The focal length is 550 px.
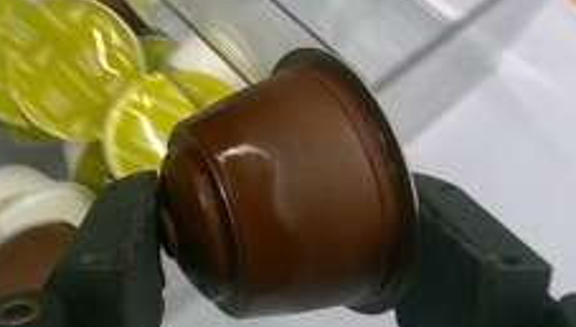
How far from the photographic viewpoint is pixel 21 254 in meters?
0.146

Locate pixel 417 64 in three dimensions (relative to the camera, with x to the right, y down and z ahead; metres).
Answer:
(0.040, -0.031, 0.181)

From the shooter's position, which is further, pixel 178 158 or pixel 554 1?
pixel 554 1

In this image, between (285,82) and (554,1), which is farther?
(554,1)

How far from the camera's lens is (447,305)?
8.2cm

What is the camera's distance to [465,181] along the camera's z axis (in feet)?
0.969

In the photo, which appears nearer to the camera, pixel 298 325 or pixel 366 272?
pixel 366 272

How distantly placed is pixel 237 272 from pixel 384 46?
268 millimetres

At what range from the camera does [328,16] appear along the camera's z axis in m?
0.334

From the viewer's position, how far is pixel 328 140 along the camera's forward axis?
0.290 feet

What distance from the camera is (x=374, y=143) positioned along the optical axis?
0.294ft

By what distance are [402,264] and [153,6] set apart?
17.4cm

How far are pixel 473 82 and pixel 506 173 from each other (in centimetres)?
5.9

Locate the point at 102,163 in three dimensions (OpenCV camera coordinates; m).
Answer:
(-0.072, 0.000, 0.208)

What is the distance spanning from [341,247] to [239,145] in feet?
0.073

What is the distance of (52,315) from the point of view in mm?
64

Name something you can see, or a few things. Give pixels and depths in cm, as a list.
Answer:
- brown pod (288, 183): 8.5 cm

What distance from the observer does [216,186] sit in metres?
0.083
